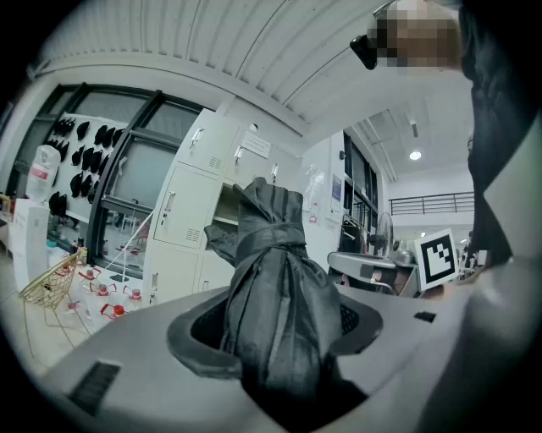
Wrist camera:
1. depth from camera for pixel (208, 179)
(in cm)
69.2cm
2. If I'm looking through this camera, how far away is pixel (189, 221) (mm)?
626mm
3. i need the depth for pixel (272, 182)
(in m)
0.927m
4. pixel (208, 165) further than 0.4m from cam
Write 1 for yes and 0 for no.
1
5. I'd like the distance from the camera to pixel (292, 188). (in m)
1.029m
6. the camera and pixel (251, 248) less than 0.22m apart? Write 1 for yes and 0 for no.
1
